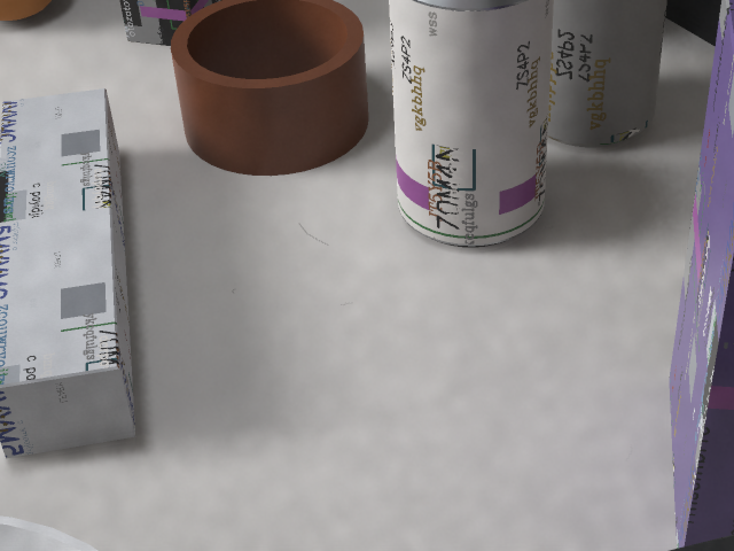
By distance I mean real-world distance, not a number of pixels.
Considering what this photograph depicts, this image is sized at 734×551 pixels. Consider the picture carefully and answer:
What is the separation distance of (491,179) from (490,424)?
0.109 m

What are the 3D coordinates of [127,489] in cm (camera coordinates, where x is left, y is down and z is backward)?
(8.6, 7.7, -46.7)

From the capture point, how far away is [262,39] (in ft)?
2.161

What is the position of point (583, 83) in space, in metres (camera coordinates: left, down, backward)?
(-0.099, -0.088, -0.588)

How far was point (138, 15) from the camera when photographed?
2.303 feet

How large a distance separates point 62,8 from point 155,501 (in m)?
0.382

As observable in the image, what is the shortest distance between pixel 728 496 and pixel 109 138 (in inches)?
12.70

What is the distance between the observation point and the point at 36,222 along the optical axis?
1.743ft

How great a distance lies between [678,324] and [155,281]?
0.729 ft

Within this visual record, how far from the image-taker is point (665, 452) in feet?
1.530

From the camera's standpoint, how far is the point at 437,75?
0.507m

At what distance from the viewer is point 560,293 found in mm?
537

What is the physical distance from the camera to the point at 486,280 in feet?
1.789

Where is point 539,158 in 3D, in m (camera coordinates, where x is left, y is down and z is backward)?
(-0.073, -0.049, -0.546)

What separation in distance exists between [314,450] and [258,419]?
0.028m

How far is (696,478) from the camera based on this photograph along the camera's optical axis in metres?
0.390

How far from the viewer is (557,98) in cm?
59.9
